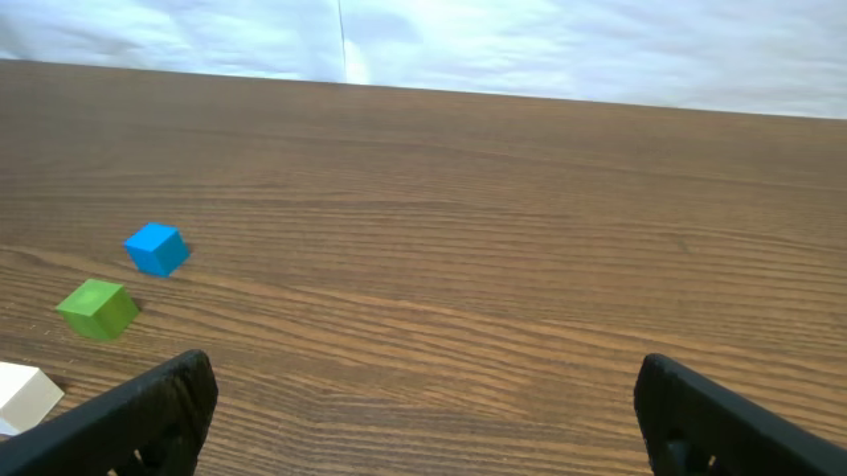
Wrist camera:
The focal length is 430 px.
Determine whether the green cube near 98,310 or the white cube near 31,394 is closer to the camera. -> The white cube is in front.
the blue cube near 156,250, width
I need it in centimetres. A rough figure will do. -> Best guess: 4 centimetres.
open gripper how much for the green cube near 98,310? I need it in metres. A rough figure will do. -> Something like 0.04 metres.
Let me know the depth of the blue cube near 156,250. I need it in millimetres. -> About 303 millimetres.
